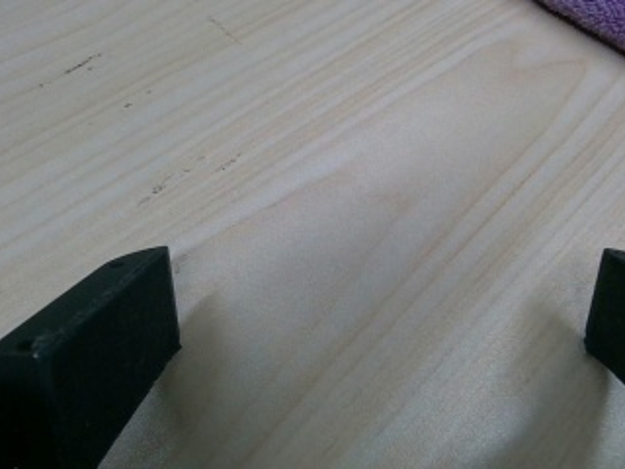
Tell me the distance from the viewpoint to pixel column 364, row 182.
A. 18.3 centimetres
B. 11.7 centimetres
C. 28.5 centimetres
B.
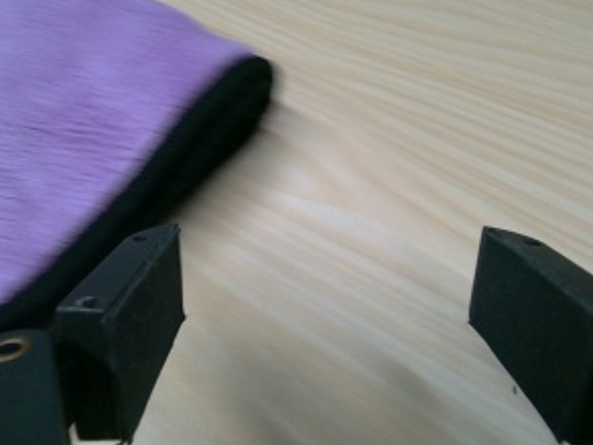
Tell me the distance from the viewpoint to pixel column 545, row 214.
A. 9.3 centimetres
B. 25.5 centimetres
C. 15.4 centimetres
C.
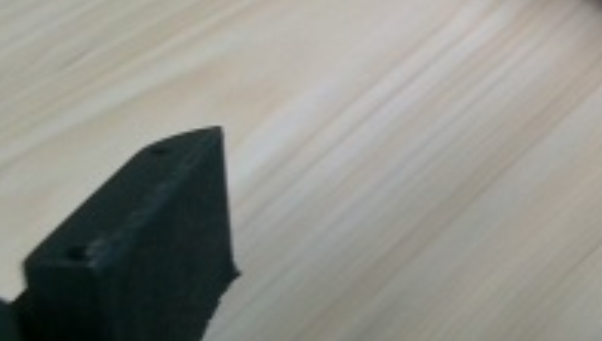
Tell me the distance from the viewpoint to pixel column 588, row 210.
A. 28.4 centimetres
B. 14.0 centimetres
B.
